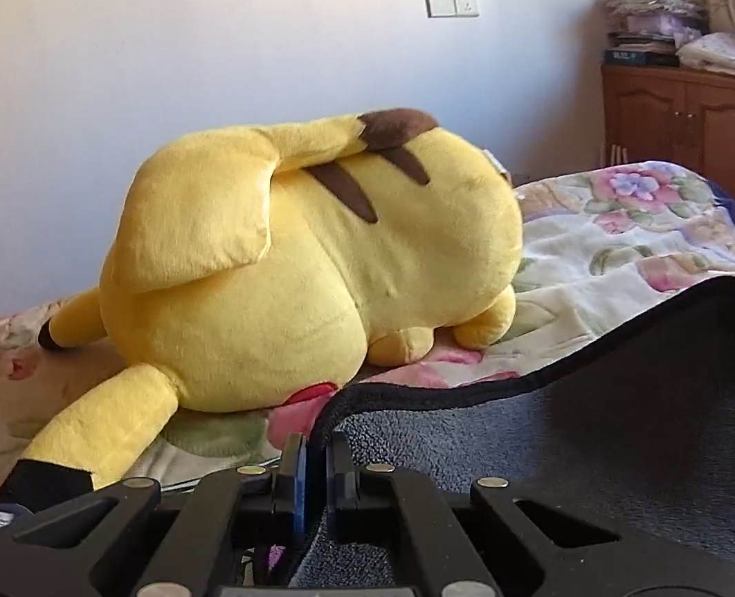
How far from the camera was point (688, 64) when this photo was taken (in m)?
1.203

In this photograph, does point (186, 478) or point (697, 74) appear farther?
point (697, 74)

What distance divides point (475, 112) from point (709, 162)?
73.2 cm

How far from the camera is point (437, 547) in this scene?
0.071 m

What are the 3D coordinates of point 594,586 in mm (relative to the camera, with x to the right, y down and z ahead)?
(32, 39, 58)

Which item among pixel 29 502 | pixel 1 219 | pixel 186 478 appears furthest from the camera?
pixel 1 219

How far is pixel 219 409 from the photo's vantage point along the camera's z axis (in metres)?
0.371

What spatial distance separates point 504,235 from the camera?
1.447 ft

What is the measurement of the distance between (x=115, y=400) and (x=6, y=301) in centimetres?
125.7

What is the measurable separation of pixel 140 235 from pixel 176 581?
29.8 cm

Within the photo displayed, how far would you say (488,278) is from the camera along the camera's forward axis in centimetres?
44.3

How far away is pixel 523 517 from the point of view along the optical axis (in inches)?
3.12

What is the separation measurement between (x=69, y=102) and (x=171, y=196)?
108.3 centimetres

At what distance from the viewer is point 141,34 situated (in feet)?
3.613

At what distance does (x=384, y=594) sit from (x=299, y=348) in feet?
1.062

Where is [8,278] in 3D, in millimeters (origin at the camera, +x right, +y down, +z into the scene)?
(-1009, -71, 1205)

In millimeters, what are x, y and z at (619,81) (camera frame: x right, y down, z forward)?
(865, -737, 1492)

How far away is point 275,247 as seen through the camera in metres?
0.376

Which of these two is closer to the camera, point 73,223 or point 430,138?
point 430,138

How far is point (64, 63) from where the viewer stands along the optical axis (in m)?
1.055

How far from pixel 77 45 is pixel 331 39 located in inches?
26.52

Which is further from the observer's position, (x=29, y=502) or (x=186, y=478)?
(x=186, y=478)

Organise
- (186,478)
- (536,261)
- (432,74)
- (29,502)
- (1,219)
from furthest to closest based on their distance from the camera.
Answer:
(432,74), (1,219), (536,261), (186,478), (29,502)
